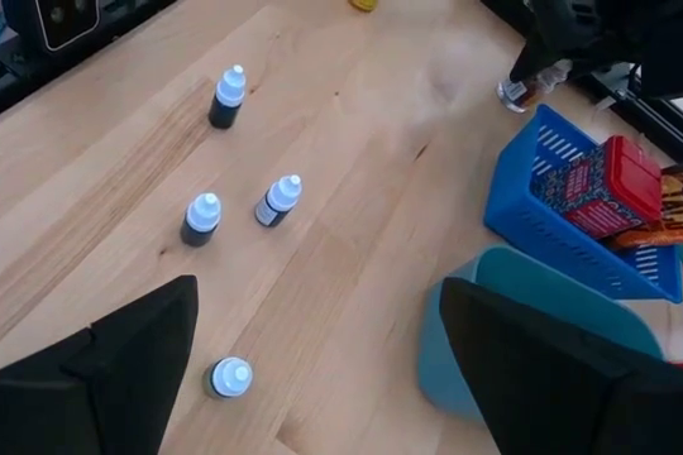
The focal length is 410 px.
Input: The blue basket @ x=636, y=273 closer than 20 cm to the fingertips? Reply YES or NO.
Output: NO.
Input: How far in front of the tool tip does the red cereal carton @ x=600, y=190 sit along the gripper's axis, ignoring sideways offset in centimeters?
Output: About 18.3 cm.
Input: lateral offset of the red cereal carton @ x=600, y=190 from the gripper fingers in centimeters?
Output: Right: 21.2 cm.
